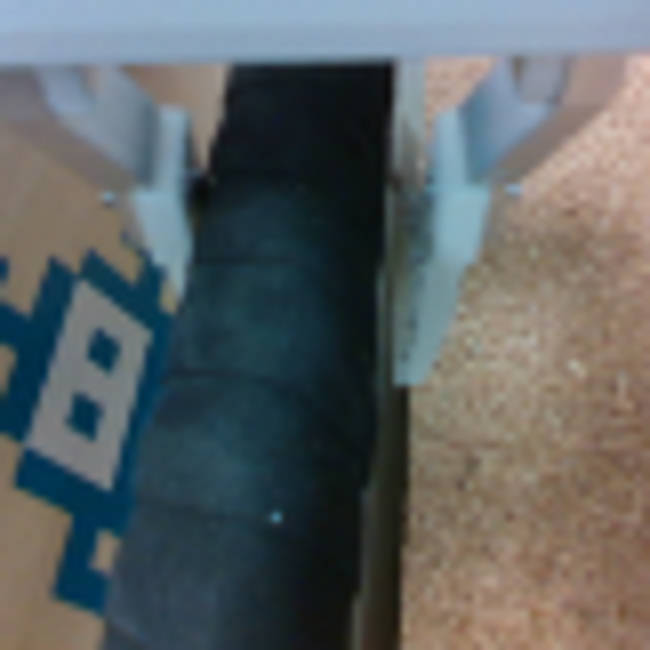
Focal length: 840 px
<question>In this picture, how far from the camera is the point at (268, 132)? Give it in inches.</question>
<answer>Around 5.5 in.</answer>
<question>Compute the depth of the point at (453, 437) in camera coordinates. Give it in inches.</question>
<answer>Around 10.3 in.</answer>
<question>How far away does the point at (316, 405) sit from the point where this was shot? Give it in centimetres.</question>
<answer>Around 11.4 cm.</answer>
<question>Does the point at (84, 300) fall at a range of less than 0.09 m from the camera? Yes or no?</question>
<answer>No.</answer>
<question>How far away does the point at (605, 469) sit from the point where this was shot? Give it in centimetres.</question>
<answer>Around 23.7 cm.</answer>
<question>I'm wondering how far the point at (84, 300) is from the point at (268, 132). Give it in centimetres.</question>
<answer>Around 7.0 cm.</answer>
